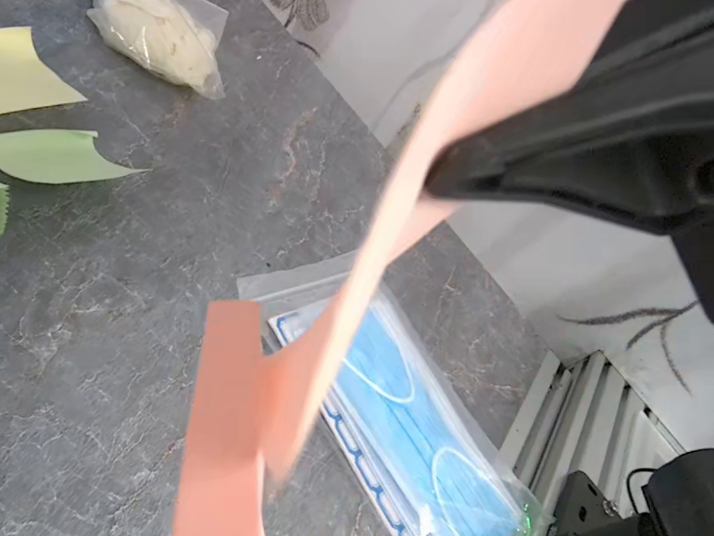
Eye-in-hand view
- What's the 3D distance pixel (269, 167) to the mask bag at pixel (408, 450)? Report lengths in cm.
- Roughly 24.4 centimetres in a straight line.
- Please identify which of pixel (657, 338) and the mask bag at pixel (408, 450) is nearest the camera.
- The mask bag at pixel (408, 450), it seems.
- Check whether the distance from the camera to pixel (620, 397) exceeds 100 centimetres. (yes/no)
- no
